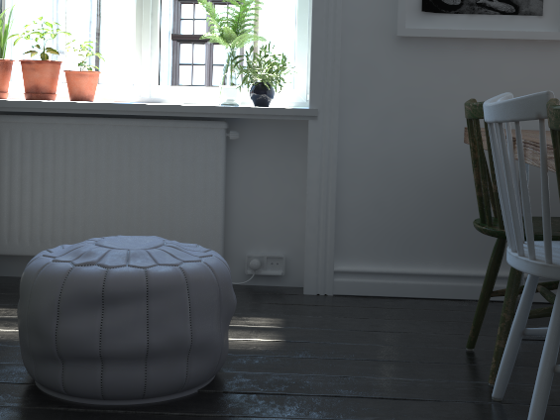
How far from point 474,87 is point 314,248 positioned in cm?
93

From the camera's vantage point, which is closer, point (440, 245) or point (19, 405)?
point (19, 405)

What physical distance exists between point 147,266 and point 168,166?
1.39m

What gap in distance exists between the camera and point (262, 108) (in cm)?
355

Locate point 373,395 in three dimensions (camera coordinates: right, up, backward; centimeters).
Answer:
(26, -50, -244)

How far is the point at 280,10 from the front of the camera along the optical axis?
158 inches

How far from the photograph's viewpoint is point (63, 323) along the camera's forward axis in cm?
228

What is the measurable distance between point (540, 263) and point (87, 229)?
2.19m

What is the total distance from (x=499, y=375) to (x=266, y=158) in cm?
162

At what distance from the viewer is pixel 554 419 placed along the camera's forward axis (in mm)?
2299

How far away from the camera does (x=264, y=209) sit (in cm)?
376

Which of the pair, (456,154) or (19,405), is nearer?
(19,405)

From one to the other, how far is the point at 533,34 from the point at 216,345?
1.91 m

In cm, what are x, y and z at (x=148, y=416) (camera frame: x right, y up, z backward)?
(-33, -52, -227)

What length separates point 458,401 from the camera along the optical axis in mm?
2414

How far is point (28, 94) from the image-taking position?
382cm

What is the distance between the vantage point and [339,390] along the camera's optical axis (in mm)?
2474

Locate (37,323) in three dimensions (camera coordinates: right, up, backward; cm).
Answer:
(-63, -29, -231)

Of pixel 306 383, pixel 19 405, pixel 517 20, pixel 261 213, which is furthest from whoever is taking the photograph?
pixel 261 213

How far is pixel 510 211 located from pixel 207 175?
5.82 ft

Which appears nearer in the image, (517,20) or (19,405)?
(19,405)

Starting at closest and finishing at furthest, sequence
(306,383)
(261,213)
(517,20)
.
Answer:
(306,383) < (517,20) < (261,213)

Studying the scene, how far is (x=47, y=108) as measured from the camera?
3615mm
